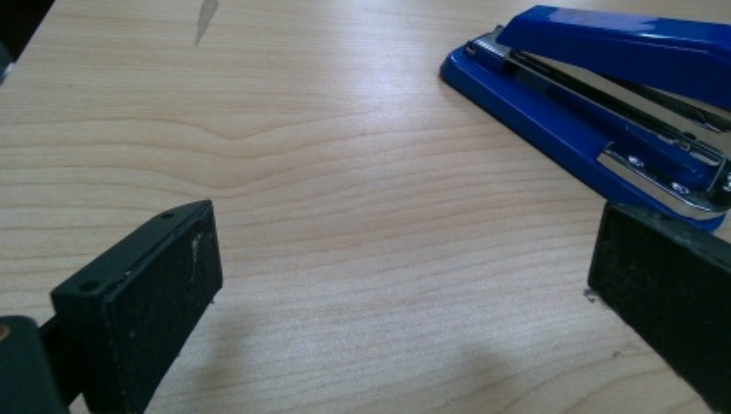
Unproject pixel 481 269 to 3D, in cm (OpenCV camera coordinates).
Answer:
(4.0, 2.2, 12.6)

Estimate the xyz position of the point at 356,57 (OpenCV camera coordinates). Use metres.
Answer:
(-0.004, -0.076, 0.191)

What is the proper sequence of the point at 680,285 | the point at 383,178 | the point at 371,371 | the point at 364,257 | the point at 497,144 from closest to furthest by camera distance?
the point at 680,285
the point at 371,371
the point at 364,257
the point at 383,178
the point at 497,144

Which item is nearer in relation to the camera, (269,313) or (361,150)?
(269,313)

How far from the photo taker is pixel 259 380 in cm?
9.7

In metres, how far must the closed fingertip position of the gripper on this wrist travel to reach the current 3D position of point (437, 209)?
0.032

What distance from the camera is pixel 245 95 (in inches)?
6.44

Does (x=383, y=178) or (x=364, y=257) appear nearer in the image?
(x=364, y=257)

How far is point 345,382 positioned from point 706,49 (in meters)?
0.159

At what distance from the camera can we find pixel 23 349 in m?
0.047

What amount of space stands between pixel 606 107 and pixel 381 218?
0.356 feet

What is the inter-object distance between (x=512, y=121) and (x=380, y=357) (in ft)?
0.401

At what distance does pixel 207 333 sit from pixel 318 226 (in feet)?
0.154

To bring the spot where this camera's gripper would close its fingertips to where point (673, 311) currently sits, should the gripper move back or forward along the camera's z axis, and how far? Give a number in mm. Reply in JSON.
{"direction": "back", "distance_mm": 48}

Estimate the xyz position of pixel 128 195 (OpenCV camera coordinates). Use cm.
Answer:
(-8.0, -0.4, 12.6)

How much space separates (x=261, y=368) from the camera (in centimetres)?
9.9

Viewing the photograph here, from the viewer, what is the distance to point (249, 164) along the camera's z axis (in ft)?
0.460

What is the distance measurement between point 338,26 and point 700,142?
0.175 meters

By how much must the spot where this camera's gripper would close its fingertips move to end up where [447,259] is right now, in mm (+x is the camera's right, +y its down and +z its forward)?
(18, 11, 14)

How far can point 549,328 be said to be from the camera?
116mm

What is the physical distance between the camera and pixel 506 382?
10.5 centimetres

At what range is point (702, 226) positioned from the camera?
139 mm

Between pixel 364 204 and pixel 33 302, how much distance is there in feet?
0.331

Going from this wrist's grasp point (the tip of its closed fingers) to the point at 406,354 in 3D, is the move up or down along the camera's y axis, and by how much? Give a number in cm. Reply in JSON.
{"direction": "down", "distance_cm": 3.6}

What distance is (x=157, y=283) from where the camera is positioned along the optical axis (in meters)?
0.063

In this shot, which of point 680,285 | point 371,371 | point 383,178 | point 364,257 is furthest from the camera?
point 383,178

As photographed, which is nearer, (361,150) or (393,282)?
(393,282)
